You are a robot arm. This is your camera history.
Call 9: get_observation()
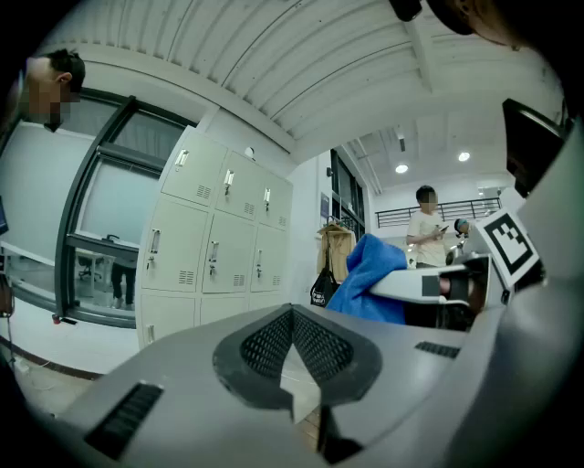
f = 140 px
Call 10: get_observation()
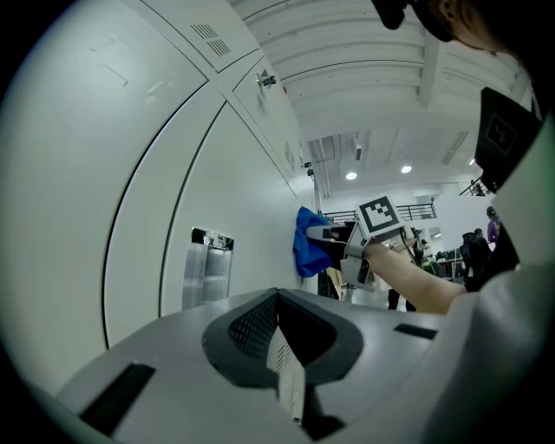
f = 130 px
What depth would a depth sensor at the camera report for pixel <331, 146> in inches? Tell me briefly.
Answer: About 164.9 inches from the camera.
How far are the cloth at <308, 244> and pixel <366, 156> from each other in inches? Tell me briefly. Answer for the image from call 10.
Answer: approx 217.3 inches
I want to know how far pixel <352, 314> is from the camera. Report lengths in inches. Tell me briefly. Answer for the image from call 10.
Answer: The depth is 2.3 inches.
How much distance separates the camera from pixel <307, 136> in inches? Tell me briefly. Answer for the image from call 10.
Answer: Roughly 58.3 inches from the viewpoint.
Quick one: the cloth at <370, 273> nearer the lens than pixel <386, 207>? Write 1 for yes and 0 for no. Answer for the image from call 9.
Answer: 1
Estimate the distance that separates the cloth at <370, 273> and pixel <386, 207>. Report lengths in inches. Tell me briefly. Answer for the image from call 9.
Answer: About 285.8 inches, straight-line.
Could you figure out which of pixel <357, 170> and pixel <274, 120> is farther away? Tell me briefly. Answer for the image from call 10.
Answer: I'd go with pixel <357, 170>.
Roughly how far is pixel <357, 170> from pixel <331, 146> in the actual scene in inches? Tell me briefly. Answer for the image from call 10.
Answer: It's about 58.6 inches.
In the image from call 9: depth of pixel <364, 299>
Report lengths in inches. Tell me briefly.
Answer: 4.3 inches or so.
